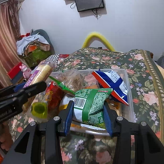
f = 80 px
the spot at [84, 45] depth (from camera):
130.9 cm
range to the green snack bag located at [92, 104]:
9.9 cm
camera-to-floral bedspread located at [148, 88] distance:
20.7 cm
